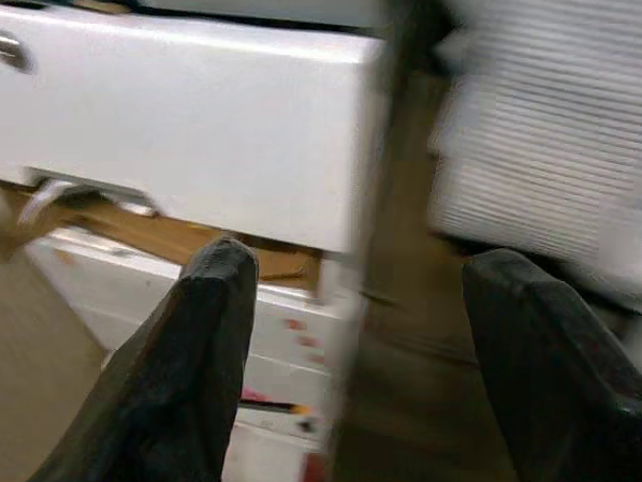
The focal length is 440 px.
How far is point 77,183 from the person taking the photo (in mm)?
348

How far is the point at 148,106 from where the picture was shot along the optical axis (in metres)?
0.262

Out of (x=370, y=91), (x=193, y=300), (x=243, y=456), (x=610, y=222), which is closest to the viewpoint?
(x=193, y=300)

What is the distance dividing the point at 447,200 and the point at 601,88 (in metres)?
0.043

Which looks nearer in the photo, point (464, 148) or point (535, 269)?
point (535, 269)

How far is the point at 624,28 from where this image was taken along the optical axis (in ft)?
0.288

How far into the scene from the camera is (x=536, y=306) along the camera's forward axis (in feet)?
0.233

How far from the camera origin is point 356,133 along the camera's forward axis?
0.770 feet

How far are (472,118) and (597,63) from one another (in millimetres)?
28

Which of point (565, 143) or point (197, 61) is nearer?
point (565, 143)

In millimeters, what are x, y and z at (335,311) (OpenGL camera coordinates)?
(14, -69, -423)

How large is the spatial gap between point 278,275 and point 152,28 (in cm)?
22.9

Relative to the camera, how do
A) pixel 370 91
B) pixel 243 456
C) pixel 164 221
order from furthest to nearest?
pixel 243 456
pixel 164 221
pixel 370 91

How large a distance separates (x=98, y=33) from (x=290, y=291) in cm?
26.0

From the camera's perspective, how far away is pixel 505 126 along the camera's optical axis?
103 millimetres

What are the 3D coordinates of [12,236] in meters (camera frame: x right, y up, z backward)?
(-0.332, 0.005, -0.468)

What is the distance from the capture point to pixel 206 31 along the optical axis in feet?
0.725

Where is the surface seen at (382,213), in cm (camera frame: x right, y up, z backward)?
(2.3, 1.0, -16.1)

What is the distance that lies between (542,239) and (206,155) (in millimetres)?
220

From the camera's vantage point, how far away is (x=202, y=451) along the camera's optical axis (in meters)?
0.064

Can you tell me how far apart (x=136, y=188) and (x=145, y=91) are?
9.5cm

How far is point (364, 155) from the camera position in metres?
0.249

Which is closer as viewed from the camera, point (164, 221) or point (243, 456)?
point (164, 221)
